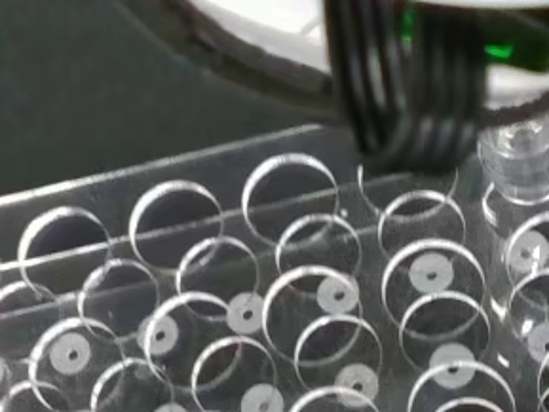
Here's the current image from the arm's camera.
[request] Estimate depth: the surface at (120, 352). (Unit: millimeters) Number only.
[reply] 289
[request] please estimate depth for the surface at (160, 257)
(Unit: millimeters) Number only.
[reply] 292
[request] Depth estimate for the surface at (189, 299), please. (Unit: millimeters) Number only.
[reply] 290
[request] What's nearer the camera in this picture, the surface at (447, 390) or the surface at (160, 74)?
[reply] surface at (447, 390)
